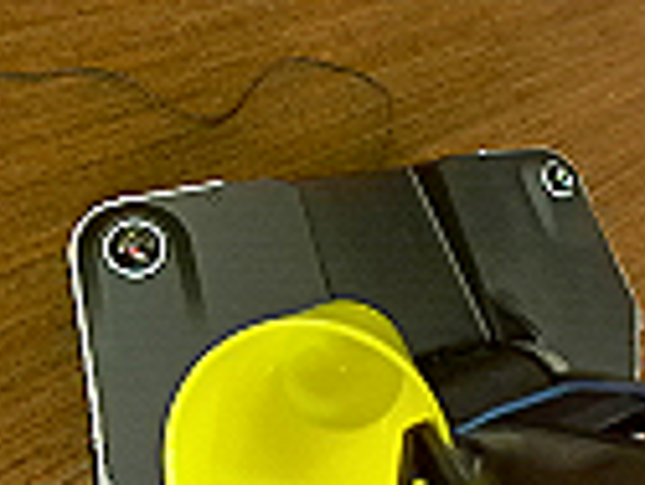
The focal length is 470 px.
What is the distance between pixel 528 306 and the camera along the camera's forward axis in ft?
1.83

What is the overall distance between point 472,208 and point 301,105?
41.1cm

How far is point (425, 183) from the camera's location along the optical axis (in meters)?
0.61

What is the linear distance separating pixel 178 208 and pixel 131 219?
4.5 cm

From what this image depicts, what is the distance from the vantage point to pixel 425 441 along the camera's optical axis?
123mm

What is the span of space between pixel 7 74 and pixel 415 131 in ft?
2.23

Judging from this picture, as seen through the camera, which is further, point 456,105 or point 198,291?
point 456,105

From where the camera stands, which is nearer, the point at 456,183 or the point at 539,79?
the point at 456,183

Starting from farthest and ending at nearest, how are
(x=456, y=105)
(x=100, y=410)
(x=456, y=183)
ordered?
(x=456, y=105), (x=456, y=183), (x=100, y=410)

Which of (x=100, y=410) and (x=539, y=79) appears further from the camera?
(x=539, y=79)

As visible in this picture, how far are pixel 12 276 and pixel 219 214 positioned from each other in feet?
1.24

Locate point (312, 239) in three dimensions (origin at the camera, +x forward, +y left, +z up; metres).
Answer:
(0.503, 0.010, 0.003)

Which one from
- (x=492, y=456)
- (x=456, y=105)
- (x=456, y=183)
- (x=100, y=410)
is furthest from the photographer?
(x=456, y=105)

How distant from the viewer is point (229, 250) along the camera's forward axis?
1.571ft

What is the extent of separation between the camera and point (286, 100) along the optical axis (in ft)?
2.79

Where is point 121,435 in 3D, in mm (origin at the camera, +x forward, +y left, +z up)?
(410, 170, -164)

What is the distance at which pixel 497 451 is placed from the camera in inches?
7.68

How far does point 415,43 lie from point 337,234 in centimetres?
58.1

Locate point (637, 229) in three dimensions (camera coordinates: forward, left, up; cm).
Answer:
(102.2, -72.1, 3.0)

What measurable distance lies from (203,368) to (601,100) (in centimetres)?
118.7

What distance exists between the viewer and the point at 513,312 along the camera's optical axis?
540 millimetres

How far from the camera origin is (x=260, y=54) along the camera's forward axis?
2.789ft

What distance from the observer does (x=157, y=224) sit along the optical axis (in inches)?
18.14
